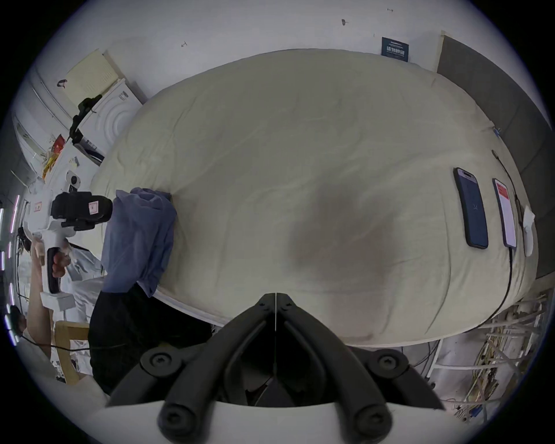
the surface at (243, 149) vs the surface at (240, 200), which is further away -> surface at (243, 149)
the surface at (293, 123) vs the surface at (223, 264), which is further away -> surface at (293, 123)
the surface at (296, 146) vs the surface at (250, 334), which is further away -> surface at (296, 146)
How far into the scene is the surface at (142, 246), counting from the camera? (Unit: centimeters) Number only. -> 19.8
